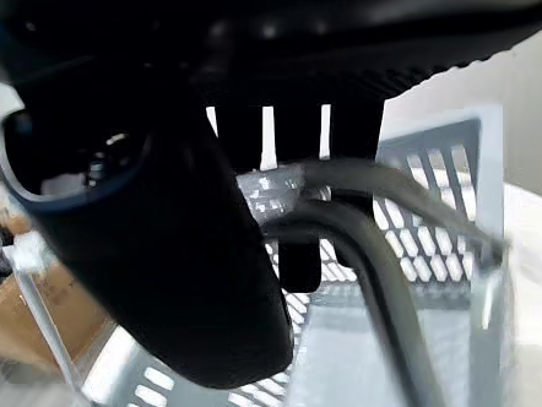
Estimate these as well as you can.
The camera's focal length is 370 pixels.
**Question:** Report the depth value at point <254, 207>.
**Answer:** That's 9.7 cm.

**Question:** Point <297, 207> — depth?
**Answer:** Its depth is about 10.2 cm.

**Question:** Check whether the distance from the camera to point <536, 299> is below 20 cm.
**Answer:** no

